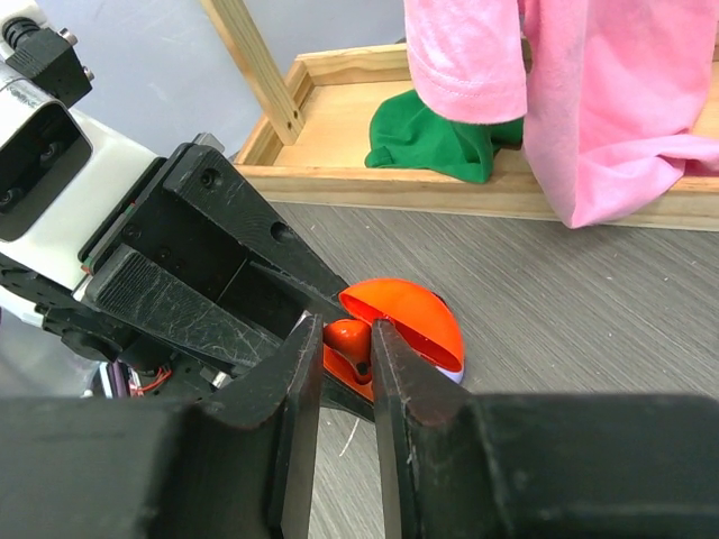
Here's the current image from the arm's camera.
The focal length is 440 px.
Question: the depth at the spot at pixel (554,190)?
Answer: approximately 31.1 centimeters

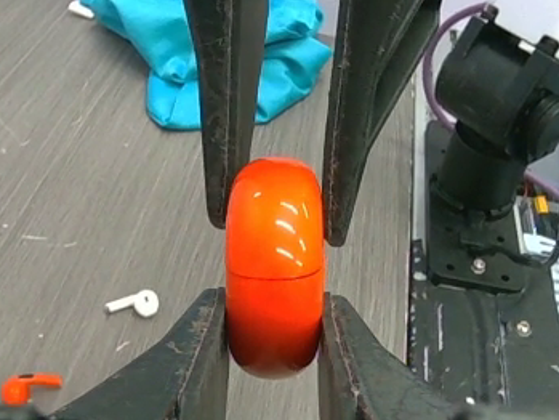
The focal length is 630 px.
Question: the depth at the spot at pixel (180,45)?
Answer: approximately 58.3 centimeters

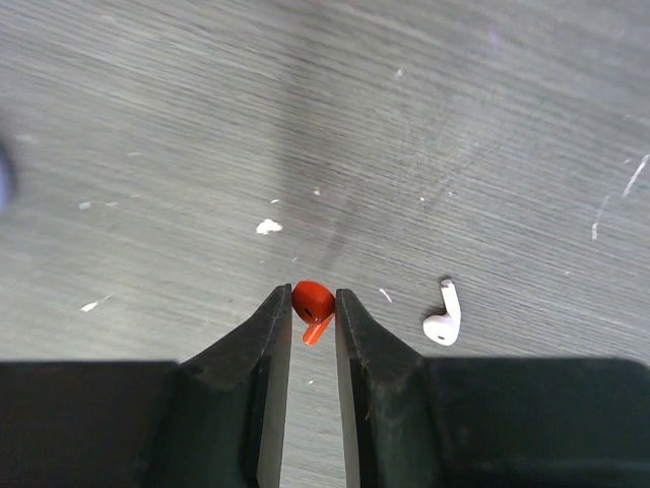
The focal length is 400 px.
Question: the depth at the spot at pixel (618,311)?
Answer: approximately 19.2 centimeters

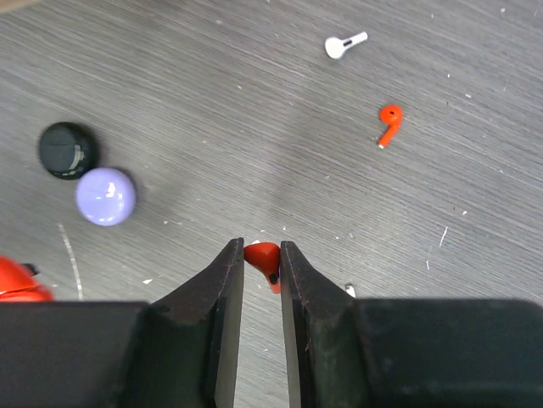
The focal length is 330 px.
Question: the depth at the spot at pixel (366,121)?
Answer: approximately 26.5 centimeters

